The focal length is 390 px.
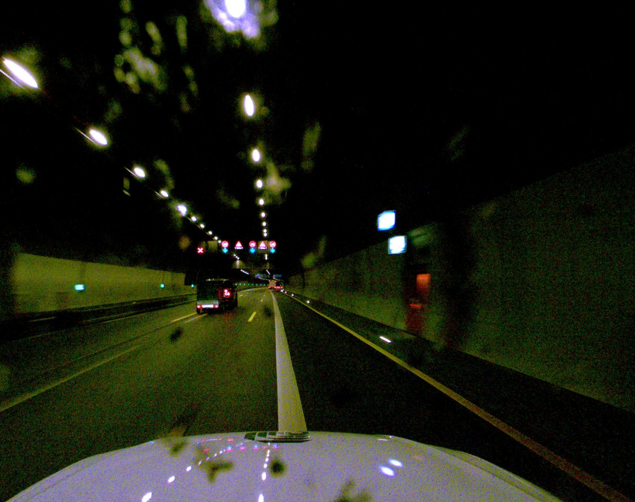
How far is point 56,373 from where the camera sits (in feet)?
20.7

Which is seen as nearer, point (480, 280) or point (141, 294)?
point (480, 280)

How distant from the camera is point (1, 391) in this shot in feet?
16.8

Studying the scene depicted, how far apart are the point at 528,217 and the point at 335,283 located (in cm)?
2087

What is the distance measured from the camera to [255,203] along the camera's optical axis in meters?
30.4

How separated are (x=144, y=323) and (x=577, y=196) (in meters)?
14.2

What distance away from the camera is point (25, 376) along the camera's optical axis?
6.07 m

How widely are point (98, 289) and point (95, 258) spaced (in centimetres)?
244

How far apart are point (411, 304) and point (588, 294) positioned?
6852mm

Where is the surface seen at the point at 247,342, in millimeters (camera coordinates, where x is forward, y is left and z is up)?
(9827, 1855, -2297)

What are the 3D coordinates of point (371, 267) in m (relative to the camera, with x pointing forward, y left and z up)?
(17.40, -2.16, -0.73)

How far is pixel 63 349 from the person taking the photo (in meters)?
8.76

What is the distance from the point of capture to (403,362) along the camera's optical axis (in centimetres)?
747

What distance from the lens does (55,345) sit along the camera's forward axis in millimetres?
9315

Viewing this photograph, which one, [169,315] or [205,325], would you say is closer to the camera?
[205,325]

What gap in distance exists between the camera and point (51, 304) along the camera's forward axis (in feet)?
66.5

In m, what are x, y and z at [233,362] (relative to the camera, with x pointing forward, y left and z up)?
(7.36, 1.66, -2.13)

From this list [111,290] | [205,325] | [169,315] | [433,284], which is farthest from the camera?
[111,290]

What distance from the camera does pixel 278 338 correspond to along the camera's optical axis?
1065cm

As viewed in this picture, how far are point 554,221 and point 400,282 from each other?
7495mm

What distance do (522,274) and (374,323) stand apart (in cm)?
727

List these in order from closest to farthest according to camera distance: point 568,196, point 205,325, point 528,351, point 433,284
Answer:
point 568,196, point 528,351, point 433,284, point 205,325

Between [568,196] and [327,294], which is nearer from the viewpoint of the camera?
[568,196]
